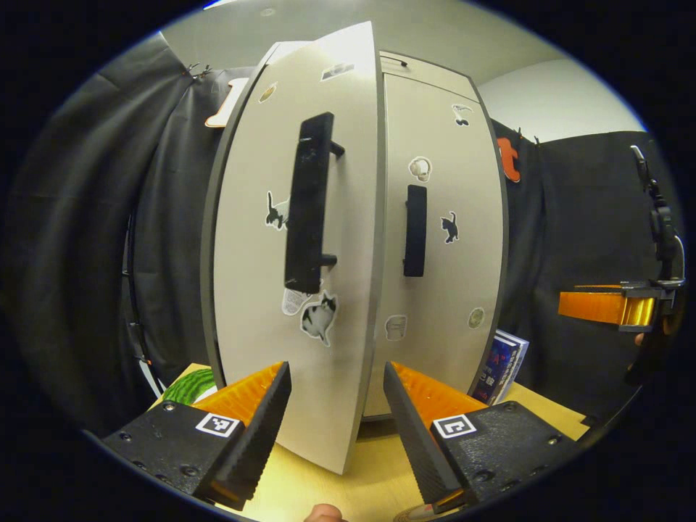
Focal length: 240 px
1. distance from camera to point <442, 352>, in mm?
338
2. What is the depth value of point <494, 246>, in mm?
323
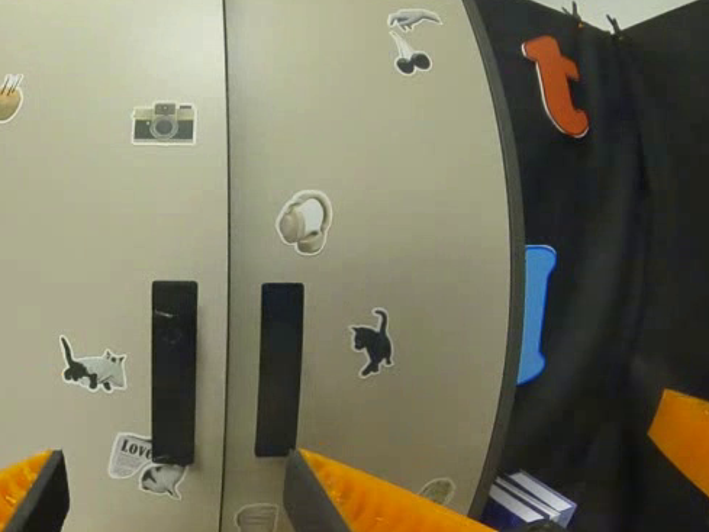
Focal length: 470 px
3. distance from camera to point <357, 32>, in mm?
352
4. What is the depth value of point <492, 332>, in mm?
369
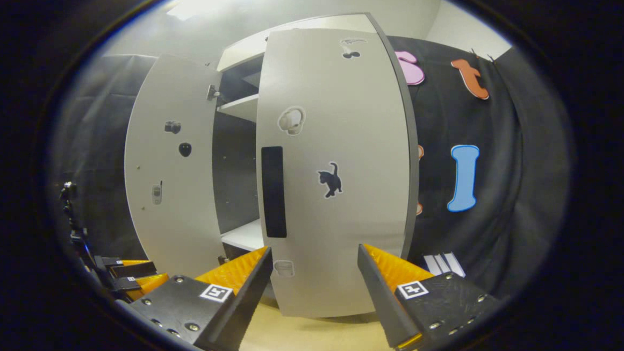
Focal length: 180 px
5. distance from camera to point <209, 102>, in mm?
396
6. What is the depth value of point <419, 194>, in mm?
605
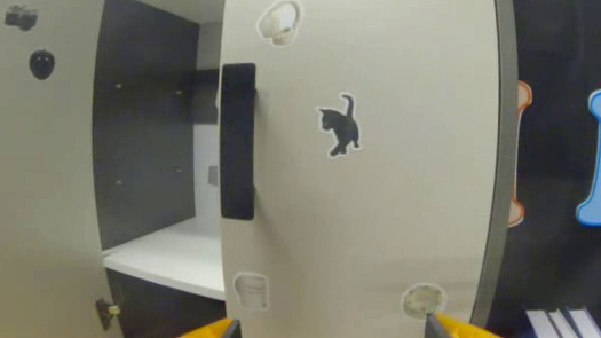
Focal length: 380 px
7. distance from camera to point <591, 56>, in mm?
527
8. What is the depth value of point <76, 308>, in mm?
400
